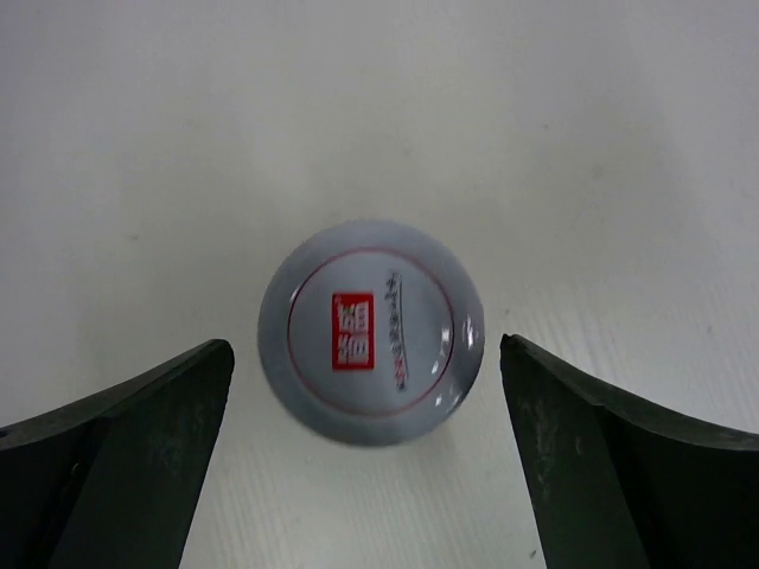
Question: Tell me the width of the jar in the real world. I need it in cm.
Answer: roughly 5.9 cm

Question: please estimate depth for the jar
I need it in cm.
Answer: 12.2 cm or so.

